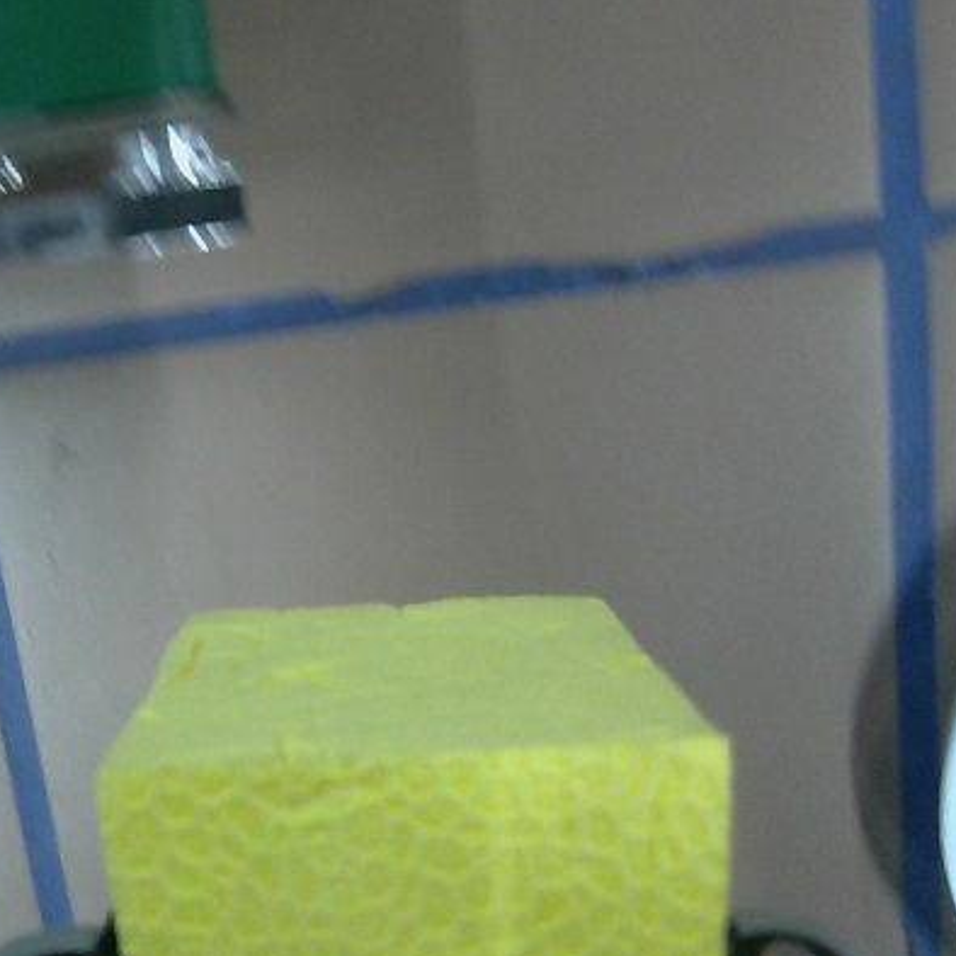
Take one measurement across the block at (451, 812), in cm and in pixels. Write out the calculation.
Actual size ≈ 6.1 cm
Opposite edges: (100, 812), (731, 812)
Size in pixels = 731 − 100 = 631 px
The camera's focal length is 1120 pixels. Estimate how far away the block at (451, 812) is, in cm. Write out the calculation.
Distance from the camera = focal length × actual size ÷ size in pixels = 1120 × 6.1 ÷ 631 = 10.8 cm
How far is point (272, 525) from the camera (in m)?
0.300
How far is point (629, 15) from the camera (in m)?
0.261
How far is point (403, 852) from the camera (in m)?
0.108
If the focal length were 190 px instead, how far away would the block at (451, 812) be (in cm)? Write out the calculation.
Distance from the camera = focal length × actual size ÷ size in pixels = 190 × 6.1 ÷ 631 = 1.8 cm
